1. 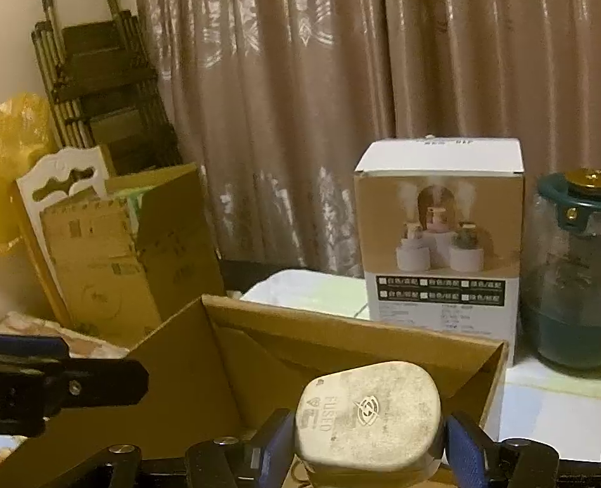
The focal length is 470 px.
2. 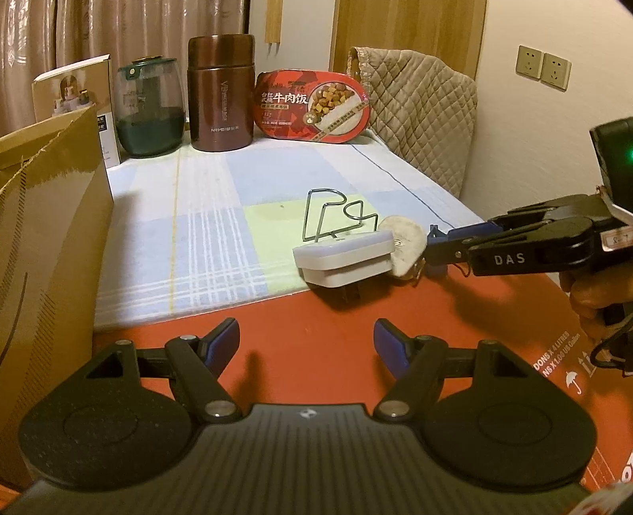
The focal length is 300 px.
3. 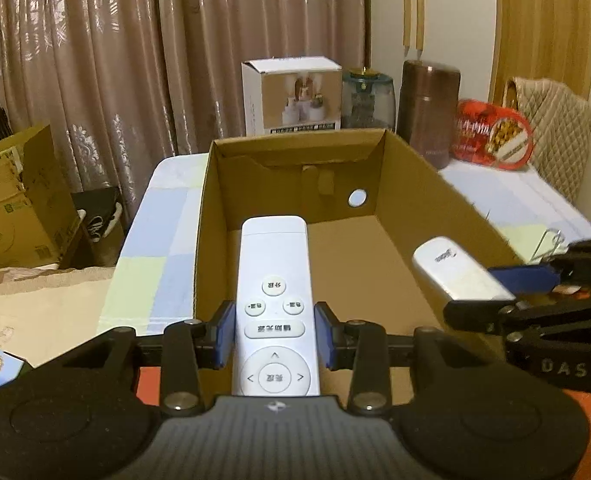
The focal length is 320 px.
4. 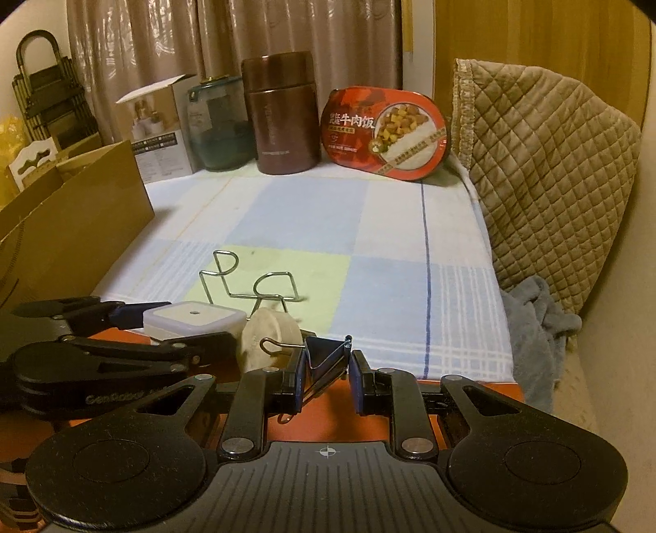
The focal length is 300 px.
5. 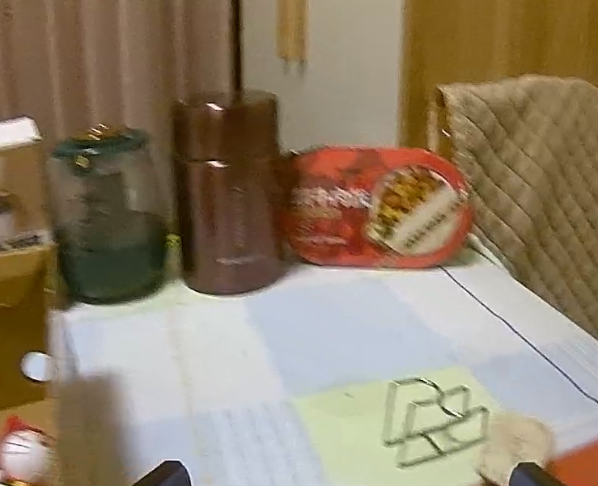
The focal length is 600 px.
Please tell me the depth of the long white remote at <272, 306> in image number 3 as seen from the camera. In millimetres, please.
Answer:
153
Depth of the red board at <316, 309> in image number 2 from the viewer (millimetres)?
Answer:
222
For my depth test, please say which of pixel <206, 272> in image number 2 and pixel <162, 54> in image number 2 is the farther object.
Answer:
pixel <162, 54> in image number 2
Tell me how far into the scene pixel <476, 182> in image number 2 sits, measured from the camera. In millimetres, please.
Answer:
832
